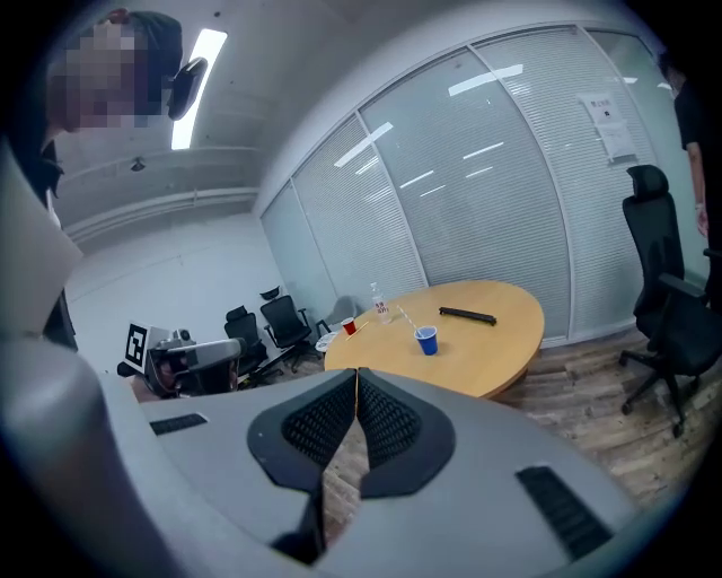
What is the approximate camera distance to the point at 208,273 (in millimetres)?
2033

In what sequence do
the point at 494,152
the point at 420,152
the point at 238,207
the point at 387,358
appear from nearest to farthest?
the point at 387,358 → the point at 494,152 → the point at 420,152 → the point at 238,207

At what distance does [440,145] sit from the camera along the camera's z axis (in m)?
0.922

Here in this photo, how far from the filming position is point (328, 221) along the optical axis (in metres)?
1.733

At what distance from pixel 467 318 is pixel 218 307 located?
2.963 metres

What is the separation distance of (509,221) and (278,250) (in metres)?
2.830

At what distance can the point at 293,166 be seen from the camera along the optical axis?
173.1cm

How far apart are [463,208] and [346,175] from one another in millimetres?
1052

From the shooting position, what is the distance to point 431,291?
1.096m

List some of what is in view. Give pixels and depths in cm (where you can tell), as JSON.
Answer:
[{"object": "red cup", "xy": [350, 329], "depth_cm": 91.9}, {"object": "clear bottle", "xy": [376, 301]}]

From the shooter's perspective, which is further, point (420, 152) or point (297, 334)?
point (297, 334)

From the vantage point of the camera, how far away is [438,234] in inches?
46.69

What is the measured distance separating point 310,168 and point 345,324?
1.725 meters

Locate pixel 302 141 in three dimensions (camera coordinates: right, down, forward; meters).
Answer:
(-0.671, -1.642, 1.533)

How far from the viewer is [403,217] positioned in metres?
1.283

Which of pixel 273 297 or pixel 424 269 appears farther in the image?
pixel 273 297

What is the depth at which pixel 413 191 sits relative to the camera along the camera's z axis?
1165 millimetres

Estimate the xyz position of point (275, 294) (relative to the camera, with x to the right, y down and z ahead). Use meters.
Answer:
(-1.453, 0.127, 2.693)
